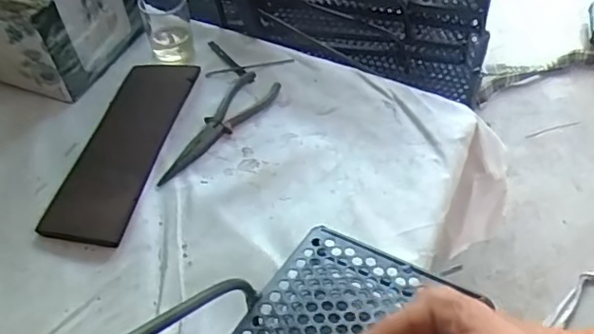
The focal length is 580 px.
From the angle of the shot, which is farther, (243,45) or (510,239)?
(510,239)

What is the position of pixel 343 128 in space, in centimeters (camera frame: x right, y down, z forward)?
(5.1, -4.3, 64.5)

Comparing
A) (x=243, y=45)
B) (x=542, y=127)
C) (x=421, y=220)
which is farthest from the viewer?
(x=542, y=127)

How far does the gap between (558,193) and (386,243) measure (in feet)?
2.965

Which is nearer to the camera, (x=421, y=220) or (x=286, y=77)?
(x=421, y=220)

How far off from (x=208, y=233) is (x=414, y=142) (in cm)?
24.2

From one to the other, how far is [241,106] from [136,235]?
0.199 meters

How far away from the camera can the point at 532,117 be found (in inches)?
57.07

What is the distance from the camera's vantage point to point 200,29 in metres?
0.762

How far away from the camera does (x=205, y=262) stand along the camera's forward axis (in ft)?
1.746

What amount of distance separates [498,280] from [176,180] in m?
0.782

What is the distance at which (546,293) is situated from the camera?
111.8 cm

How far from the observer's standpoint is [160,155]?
0.622 metres

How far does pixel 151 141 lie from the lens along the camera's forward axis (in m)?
0.651

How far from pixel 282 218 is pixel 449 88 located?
0.451 m

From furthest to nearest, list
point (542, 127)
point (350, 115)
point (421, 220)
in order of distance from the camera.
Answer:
point (542, 127)
point (350, 115)
point (421, 220)

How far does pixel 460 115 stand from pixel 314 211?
22.1 cm

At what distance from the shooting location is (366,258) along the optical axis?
43.9 centimetres

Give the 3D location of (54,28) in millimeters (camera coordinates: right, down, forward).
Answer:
(-268, -153, 638)

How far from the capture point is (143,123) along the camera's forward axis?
0.657 meters

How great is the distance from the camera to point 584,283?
112.2 cm

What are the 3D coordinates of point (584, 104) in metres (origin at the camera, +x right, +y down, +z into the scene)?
(0.744, -0.160, 1.490)

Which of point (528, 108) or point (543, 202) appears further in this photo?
point (528, 108)
